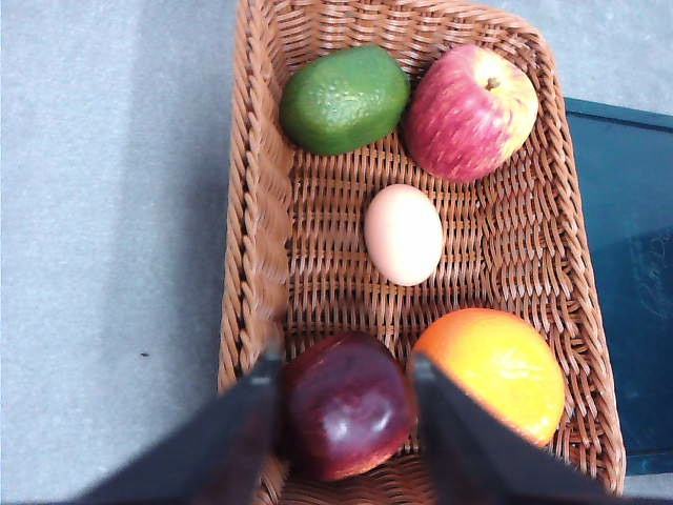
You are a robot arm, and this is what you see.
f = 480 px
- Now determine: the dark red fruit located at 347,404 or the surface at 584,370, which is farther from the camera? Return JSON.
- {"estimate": "surface at 584,370"}
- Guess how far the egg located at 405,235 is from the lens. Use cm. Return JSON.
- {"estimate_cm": 25.7}
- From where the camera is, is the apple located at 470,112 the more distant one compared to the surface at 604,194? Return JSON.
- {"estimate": false}
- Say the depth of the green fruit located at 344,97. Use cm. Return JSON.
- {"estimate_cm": 25.3}
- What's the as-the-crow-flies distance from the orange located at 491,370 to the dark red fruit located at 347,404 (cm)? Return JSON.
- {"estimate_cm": 7.2}
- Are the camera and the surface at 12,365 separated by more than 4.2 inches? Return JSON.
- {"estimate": true}
